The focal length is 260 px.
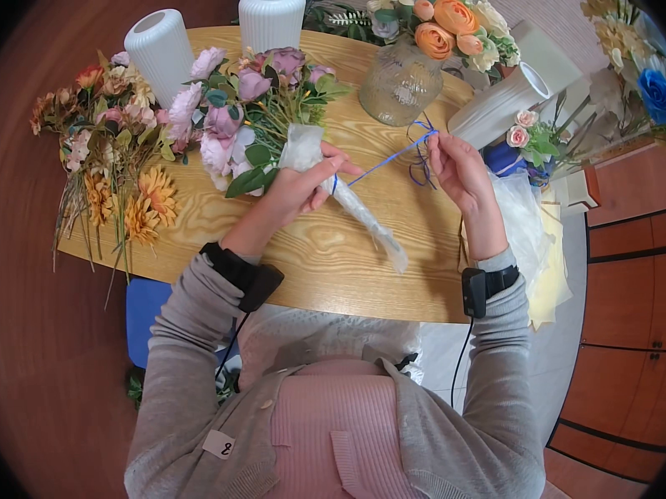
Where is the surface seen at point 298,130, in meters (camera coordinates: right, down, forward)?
(-0.038, -0.132, 0.260)

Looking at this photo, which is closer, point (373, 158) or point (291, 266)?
point (291, 266)

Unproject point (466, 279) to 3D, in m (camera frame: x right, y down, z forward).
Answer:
(0.172, 0.039, 0.295)

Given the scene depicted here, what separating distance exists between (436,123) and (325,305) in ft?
1.387

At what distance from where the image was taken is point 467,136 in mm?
419

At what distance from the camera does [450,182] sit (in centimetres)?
32.3

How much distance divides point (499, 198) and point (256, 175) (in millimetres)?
463

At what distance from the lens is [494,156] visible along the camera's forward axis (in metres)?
0.446

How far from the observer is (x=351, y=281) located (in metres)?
0.386

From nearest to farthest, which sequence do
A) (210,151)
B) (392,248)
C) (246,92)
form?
1. (246,92)
2. (210,151)
3. (392,248)

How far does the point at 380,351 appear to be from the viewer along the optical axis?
487mm

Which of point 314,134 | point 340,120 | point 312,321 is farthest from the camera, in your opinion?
point 312,321

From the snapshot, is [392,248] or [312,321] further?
[312,321]

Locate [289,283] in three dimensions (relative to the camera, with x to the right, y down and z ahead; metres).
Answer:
(-0.065, 0.051, 0.373)

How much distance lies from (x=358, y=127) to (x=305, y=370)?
414 mm

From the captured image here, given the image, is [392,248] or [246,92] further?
[392,248]

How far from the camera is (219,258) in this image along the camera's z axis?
0.974ft

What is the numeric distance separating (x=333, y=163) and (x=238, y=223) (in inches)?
5.47

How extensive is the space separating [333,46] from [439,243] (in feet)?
1.612

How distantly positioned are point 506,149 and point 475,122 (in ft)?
0.343

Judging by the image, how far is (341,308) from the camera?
1.252ft

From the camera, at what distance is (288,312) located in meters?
0.524

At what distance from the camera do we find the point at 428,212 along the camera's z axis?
0.426 m
